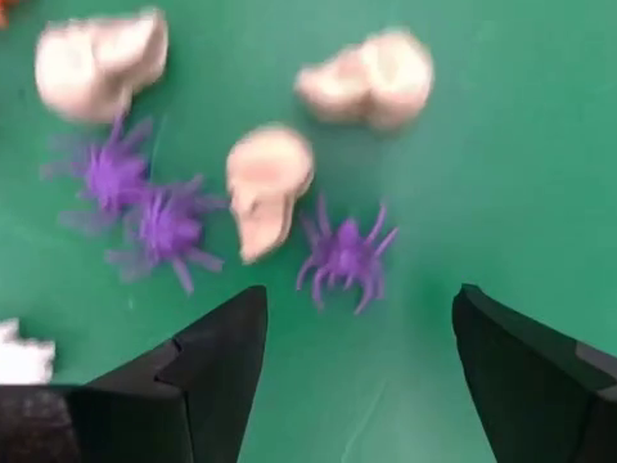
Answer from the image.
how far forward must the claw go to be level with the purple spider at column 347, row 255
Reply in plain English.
Close to 20 millimetres.
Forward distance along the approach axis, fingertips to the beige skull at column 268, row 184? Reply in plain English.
I'd say 14 millimetres.
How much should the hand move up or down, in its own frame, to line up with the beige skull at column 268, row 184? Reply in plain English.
That's 28 millimetres up, gripper frame.
